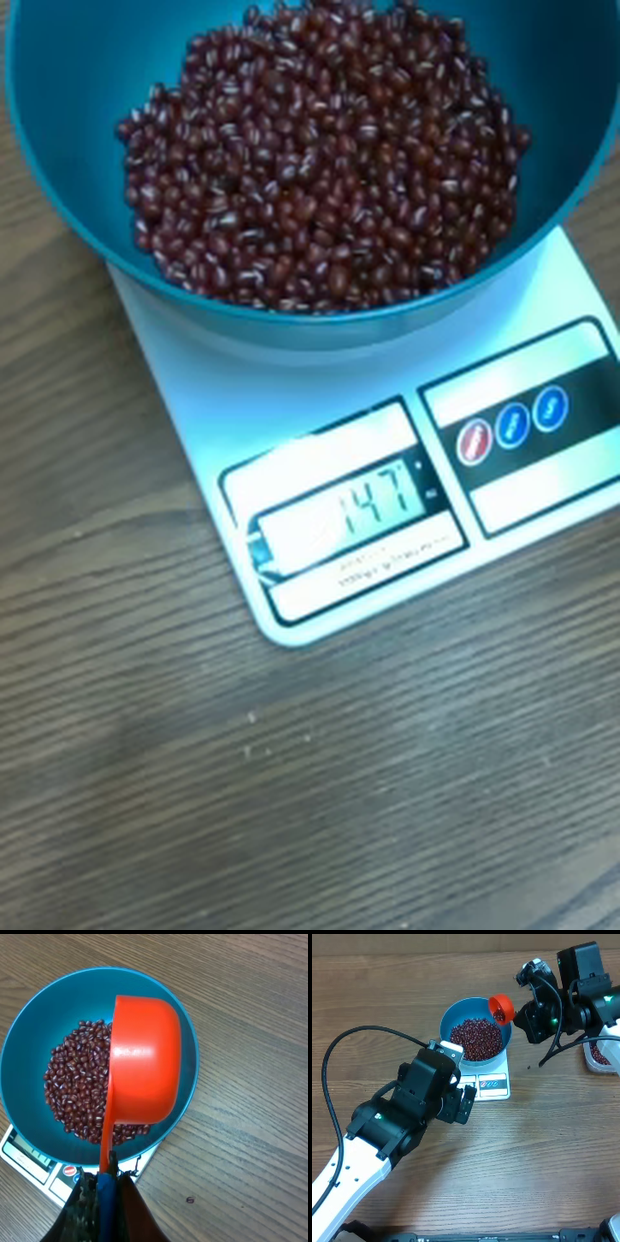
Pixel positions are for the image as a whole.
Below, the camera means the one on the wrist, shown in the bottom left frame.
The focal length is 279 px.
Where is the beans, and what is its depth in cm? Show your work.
Pixel: (74, 1088)
Edges: (71, 1131), (79, 1020)
Apparent span = √((79 − 71)² + (1131 − 1020)²) = 111 px
Actual span ≈ 11.5 cm
Depth = focal length × actual span / apparent span = 279 × 11.5 / 111 = 28.9 cm
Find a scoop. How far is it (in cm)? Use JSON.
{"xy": [141, 1062], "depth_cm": 9.4}
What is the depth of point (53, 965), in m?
0.38
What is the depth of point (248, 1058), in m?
0.30
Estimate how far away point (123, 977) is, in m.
0.24
